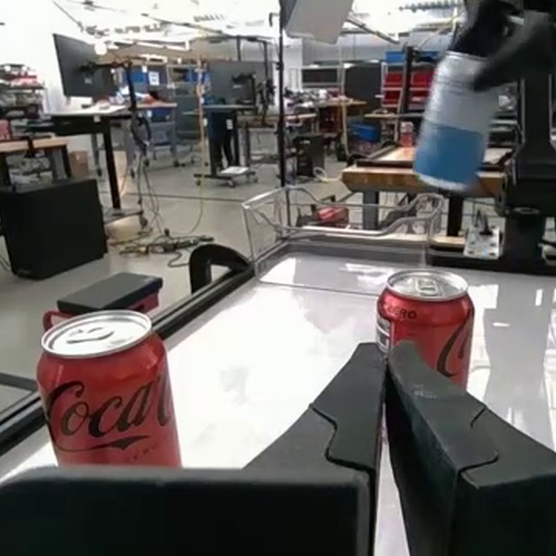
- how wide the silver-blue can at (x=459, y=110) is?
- about 5.9 centimetres
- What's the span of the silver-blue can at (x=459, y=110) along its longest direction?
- about 12.0 centimetres
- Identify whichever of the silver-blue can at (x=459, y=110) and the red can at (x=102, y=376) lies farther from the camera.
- the silver-blue can
